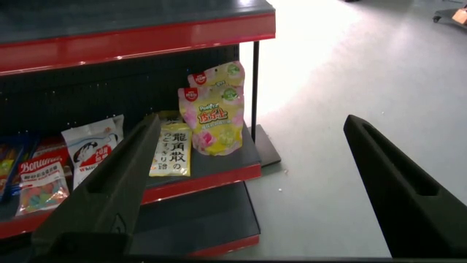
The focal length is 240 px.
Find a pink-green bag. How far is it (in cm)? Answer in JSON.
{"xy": [211, 109], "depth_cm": 64.3}
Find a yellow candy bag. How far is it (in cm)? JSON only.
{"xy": [174, 150], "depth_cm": 71.5}
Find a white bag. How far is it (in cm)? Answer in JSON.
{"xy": [91, 150], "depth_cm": 69.0}
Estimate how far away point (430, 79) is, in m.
1.89
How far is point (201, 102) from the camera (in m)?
0.64
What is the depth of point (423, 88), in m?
1.82
